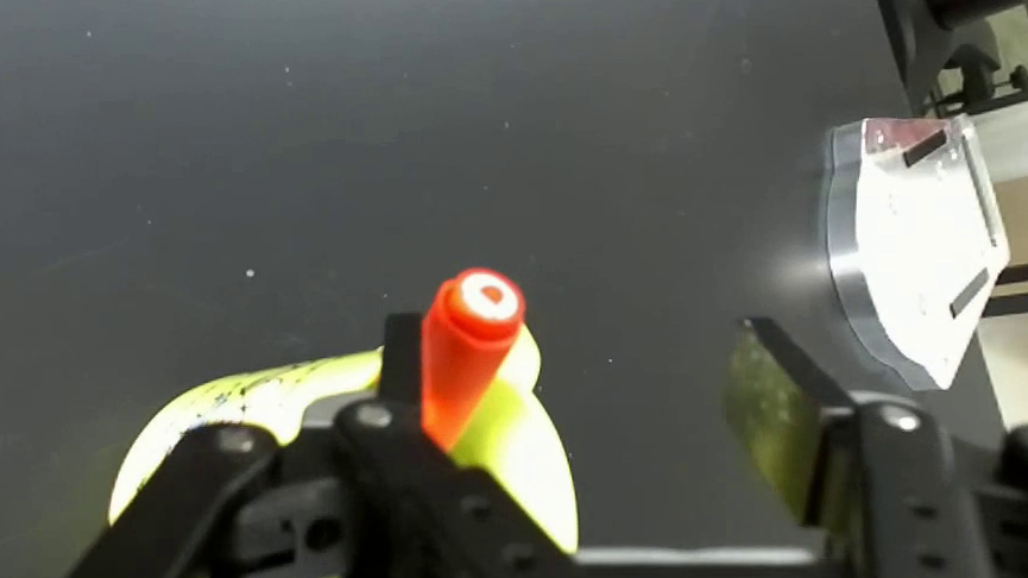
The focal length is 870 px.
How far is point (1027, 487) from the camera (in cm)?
11.4
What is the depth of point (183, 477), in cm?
10.7
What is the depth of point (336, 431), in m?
0.120
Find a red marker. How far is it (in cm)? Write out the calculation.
Pixel: (472, 324)
Opposite edges: (422, 333), (494, 374)
Size in pixels = sqrt((494 - 422)^2 + (374 - 333)^2) = 83 px
Actual size ≈ 1.6 cm
Distance = focal length * actual size / size in pixels = 870 * 1.6 / 83 = 16.8 cm
